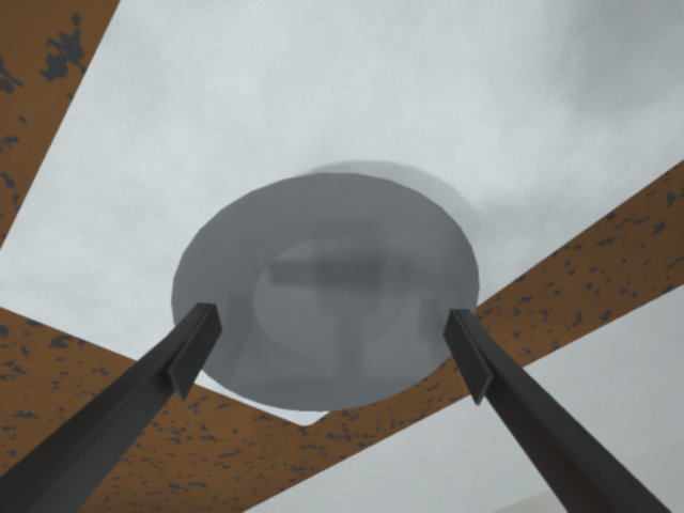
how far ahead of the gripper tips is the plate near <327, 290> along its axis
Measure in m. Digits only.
0.036
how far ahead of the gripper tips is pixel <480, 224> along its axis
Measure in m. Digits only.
0.048
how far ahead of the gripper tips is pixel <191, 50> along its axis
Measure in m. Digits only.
0.035
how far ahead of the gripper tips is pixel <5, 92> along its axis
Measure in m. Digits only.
0.029
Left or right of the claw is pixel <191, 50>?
left
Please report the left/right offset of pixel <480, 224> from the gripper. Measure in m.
right: 0.075
